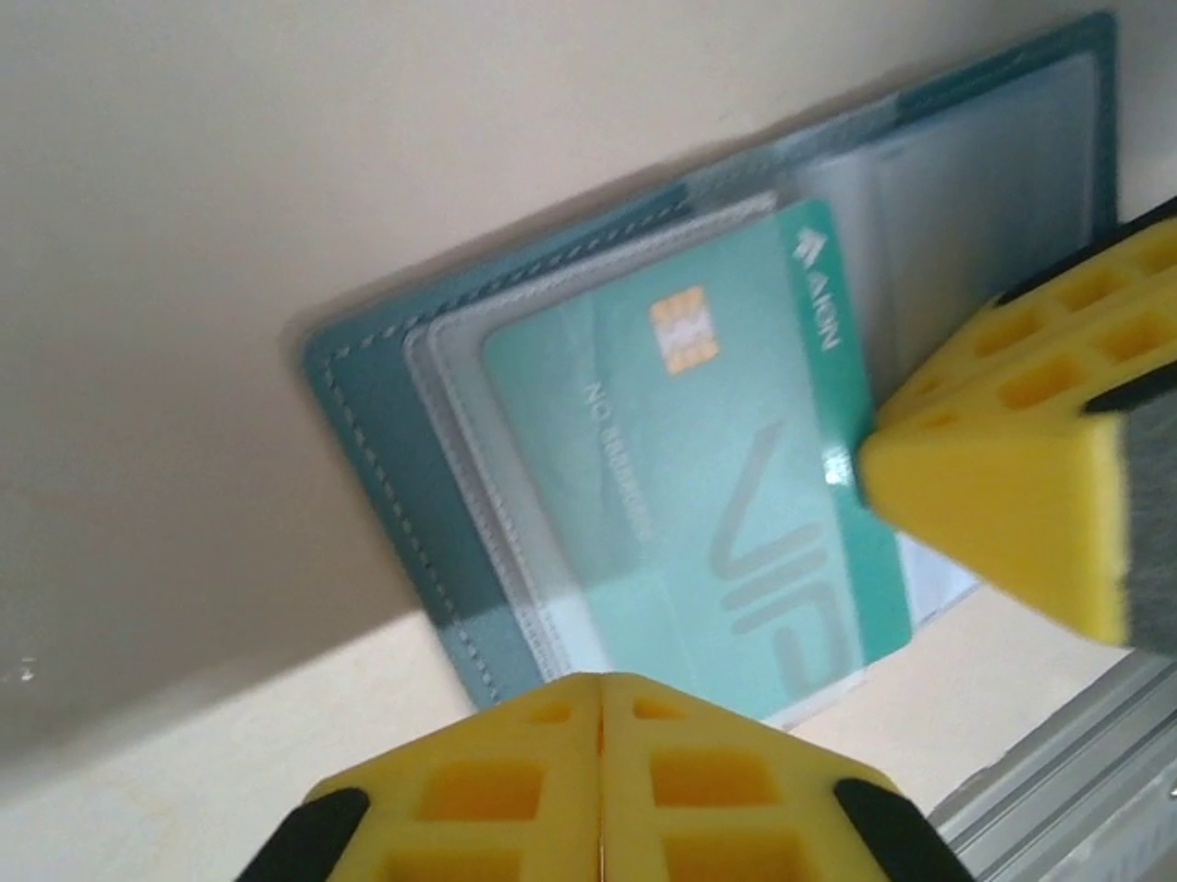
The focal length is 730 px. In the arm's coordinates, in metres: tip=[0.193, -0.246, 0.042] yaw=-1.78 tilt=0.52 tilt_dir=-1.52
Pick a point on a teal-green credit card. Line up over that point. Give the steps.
Teal-green credit card: at (685, 403)
Spot straight below the gripper: (520, 613)
Error right in the picture ≈ 0.028 m
Error up in the picture ≈ 0.032 m
Picture right, in the arm's axes = (cos(yaw), sin(yaw)) = (cos(-1.78), sin(-1.78)) = (-0.208, -0.978)
Picture up, in the arm's axes = (-sin(yaw), cos(yaw)) = (0.978, -0.208)
Move = error right × picture right + error up × picture up = 0.028 × (-0.208, -0.978) + 0.032 × (0.978, -0.208) = (0.025, -0.034) m
New position = tip + move = (0.193, -0.246) + (0.025, -0.034) = (0.218, -0.280) m
Distance to move = √(0.025² + (-0.034)²) = 0.042 m
Lined up before moving (within 0.02 m)? 0.042 ≥ 0.02, so no
